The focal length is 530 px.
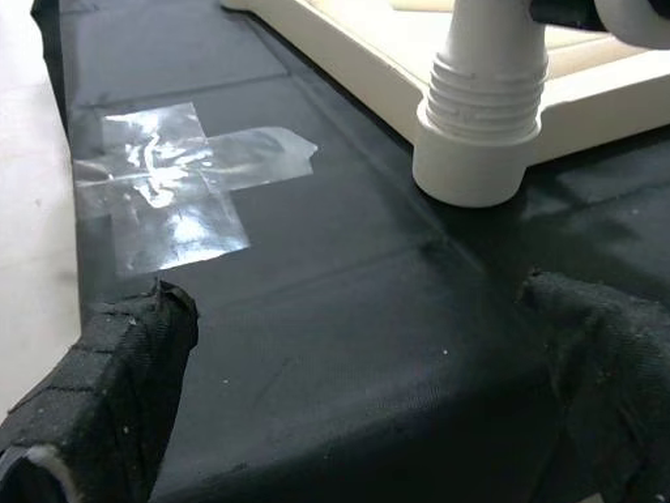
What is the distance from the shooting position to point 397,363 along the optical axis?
17.4cm

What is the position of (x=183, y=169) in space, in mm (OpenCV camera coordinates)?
(-76, -41, 267)

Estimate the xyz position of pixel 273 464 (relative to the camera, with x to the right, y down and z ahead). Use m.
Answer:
(-0.018, 0.061, 0.153)

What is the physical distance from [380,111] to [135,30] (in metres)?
0.232

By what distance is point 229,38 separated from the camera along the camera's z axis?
405 millimetres

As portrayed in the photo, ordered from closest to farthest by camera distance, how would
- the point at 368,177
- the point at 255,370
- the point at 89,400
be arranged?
the point at 89,400 < the point at 255,370 < the point at 368,177

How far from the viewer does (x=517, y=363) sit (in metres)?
0.175

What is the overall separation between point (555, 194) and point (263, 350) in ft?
0.509

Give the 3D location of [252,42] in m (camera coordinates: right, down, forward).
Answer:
(-0.062, -0.158, 0.399)

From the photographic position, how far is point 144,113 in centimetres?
31.2

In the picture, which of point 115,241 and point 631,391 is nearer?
point 631,391

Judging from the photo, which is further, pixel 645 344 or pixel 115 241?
pixel 115 241

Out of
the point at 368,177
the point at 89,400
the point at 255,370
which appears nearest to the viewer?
the point at 89,400

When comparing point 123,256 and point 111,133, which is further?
point 111,133

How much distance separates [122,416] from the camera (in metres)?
0.070

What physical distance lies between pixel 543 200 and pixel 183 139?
187mm

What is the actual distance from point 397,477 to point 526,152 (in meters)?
0.143

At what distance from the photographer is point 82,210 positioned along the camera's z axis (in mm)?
243

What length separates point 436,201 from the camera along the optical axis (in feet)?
0.803

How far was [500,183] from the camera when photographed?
0.232m

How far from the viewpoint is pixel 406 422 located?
0.543 feet

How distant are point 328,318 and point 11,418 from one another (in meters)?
0.129

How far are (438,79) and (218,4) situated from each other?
1.062ft
